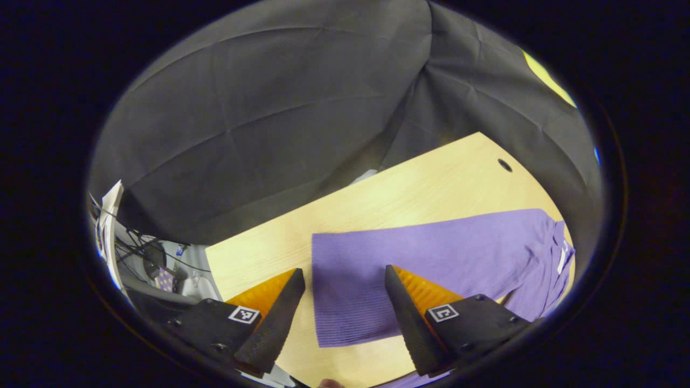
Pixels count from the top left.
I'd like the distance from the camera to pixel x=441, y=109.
67.7 cm

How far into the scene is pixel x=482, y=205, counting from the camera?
23.5 cm

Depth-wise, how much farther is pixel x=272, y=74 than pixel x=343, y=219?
20.3 cm

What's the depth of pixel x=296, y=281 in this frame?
12.9 cm

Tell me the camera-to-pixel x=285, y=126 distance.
61.7 cm

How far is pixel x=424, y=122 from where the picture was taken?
82.1 cm

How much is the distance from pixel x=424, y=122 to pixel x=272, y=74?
81.6 cm

